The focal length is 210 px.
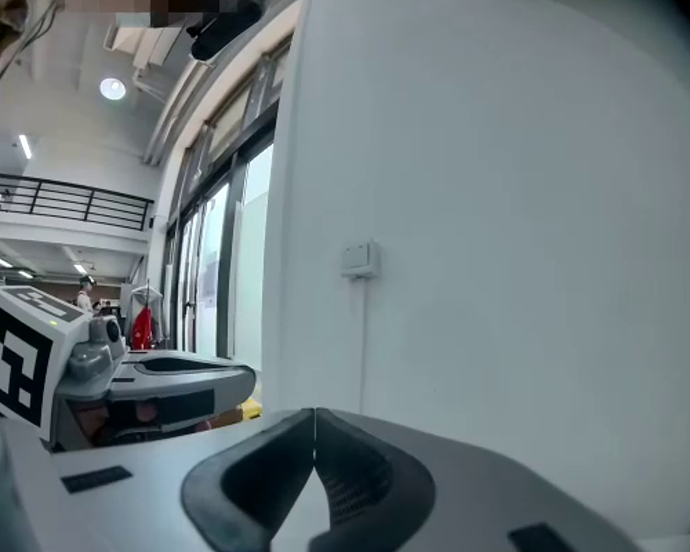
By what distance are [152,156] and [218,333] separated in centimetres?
447.4

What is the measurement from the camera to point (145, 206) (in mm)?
3117

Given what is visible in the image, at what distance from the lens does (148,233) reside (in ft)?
9.870

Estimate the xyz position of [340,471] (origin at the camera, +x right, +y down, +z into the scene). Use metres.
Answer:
(0.000, 0.091, 0.073)

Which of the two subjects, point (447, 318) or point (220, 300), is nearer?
point (447, 318)

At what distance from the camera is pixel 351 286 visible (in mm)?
523

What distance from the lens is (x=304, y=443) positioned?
0.267 ft

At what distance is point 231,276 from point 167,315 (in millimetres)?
1785

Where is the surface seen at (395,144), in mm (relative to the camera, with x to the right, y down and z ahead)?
(138, -351, 517)

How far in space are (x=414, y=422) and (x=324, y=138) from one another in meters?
0.862

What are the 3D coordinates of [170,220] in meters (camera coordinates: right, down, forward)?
(-2.828, -1.021, 2.744)

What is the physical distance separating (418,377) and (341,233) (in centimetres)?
40.1

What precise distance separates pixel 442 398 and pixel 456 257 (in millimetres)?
282

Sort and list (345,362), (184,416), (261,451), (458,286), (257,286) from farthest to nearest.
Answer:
(257,286) → (345,362) → (458,286) → (184,416) → (261,451)

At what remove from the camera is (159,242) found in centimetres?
271.4

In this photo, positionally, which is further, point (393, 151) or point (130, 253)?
point (130, 253)

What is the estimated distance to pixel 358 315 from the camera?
0.498m

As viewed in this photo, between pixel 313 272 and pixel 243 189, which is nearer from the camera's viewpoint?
pixel 313 272

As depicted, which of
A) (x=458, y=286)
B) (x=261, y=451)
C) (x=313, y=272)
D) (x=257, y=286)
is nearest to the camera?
(x=261, y=451)

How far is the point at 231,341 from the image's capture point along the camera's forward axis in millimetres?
1344

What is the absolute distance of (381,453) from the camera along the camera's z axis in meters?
0.061

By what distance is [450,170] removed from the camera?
0.432 meters

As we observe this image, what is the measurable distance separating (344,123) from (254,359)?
4.333 feet
